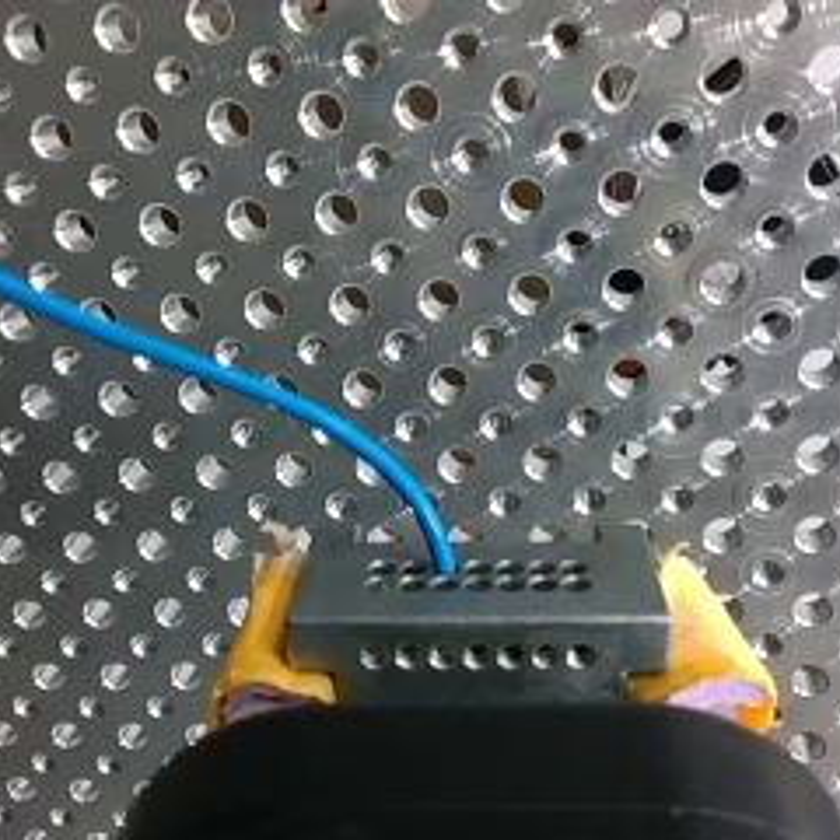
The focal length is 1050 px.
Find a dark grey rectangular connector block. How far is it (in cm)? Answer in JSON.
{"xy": [523, 631], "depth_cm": 11.2}
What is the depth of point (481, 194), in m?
0.219
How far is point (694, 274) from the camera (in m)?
0.220
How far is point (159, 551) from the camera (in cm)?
27.1
